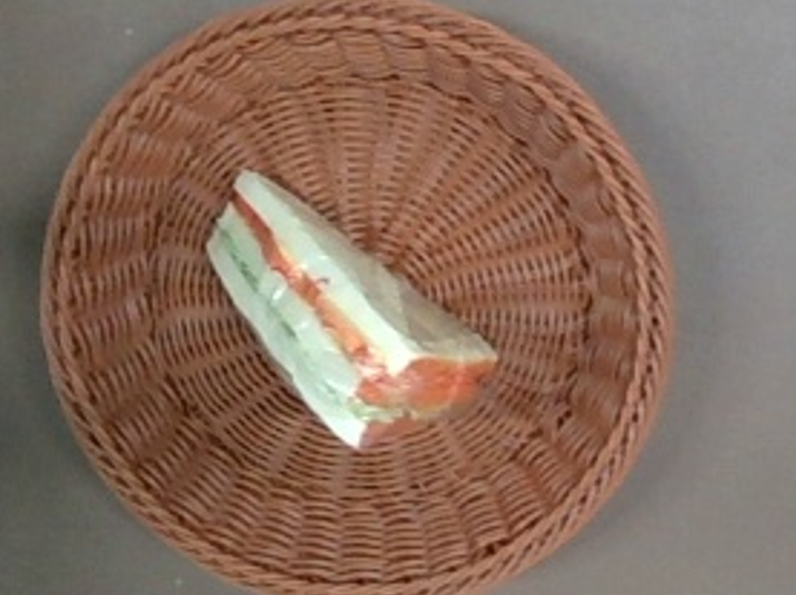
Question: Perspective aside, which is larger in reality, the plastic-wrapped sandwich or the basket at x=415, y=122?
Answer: The basket

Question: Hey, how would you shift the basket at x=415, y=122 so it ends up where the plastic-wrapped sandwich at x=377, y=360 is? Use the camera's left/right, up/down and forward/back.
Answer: Left 0.009 metres / down 0.112 metres / back 0.073 metres

